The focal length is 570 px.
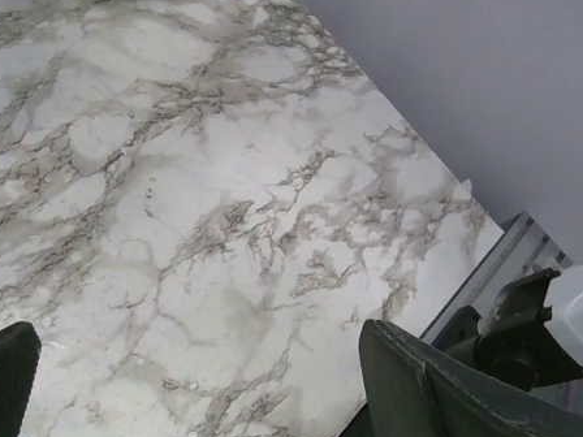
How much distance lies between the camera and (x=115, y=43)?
0.560m

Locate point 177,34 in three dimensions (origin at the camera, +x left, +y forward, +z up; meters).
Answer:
(0.124, 0.613, 0.198)

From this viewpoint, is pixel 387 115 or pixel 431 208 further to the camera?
pixel 387 115

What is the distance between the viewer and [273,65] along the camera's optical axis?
2.203 feet

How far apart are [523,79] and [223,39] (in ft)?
1.153

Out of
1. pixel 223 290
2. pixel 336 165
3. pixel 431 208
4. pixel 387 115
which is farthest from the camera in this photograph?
pixel 387 115

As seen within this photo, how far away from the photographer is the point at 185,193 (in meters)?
0.512

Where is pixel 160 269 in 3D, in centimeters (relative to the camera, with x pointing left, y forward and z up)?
(10.9, 45.9, -4.3)

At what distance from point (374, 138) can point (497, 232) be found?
0.644ft

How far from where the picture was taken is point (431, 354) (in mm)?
116

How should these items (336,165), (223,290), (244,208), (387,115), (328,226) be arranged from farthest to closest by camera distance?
(387,115)
(336,165)
(328,226)
(244,208)
(223,290)

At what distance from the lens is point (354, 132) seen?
0.687 metres

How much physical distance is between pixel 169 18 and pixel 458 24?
34.2cm

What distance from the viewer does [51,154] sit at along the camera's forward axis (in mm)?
458

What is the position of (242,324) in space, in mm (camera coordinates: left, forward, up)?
(42, 474, -90)

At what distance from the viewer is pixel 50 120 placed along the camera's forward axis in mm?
474

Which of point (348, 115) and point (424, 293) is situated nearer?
point (424, 293)

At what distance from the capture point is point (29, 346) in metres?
0.135

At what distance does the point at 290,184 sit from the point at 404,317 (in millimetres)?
177

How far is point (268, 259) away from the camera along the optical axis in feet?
1.720

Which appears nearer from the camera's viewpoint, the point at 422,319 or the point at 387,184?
the point at 422,319

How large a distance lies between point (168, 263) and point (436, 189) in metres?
0.381

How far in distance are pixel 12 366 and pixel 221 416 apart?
1.064ft
